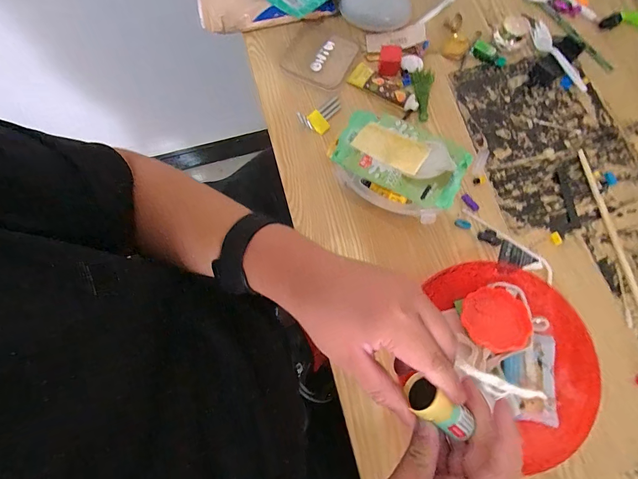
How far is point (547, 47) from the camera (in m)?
0.511
